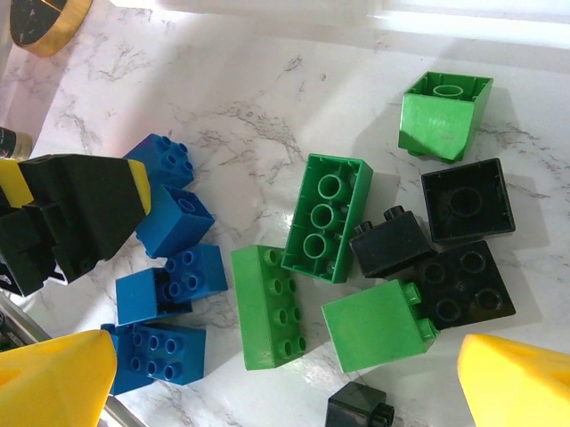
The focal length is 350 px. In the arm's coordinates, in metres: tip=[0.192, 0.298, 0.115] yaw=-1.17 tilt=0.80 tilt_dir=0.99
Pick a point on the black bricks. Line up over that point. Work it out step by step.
Black bricks: pixel (462, 285)
Where the gripper would land: (368, 327)
Offset right in the picture ~ 0.038 m
Offset up in the picture ~ 0.018 m
Picture right, in the arm's axes = (cos(yaw), sin(yaw)) = (cos(-1.17), sin(-1.17)) = (0.390, -0.921)
Picture up, in the arm's axes = (-sin(yaw), cos(yaw)) = (0.921, 0.390)
Move = offset right * picture right + offset up * picture up = 0.038 * (0.390, -0.921) + 0.018 * (0.921, 0.390) = (0.031, -0.028) m
Target = tip + move = (0.192, 0.298) + (0.031, -0.028) = (0.223, 0.270) m
Length of the move = sqrt(0.031**2 + (-0.028)**2) = 0.042 m
Already lined up (within 0.02 m)? 0.042 >= 0.02, so no
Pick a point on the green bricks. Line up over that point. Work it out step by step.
Green bricks: pixel (328, 216)
Where the gripper would land: (368, 327)
Offset right in the picture ~ -0.024 m
Offset up in the picture ~ 0.055 m
Picture right, in the arm's axes = (cos(yaw), sin(yaw)) = (cos(-1.17), sin(-1.17)) = (0.390, -0.921)
Picture up, in the arm's axes = (-sin(yaw), cos(yaw)) = (0.921, 0.390)
Move = offset right * picture right + offset up * picture up = -0.024 * (0.390, -0.921) + 0.055 * (0.921, 0.390) = (0.041, 0.044) m
Target = tip + move = (0.192, 0.298) + (0.041, 0.044) = (0.233, 0.342) m
Length of the move = sqrt(0.041**2 + 0.044**2) = 0.060 m
Already lined up (within 0.02 m)? 0.060 >= 0.02, so no
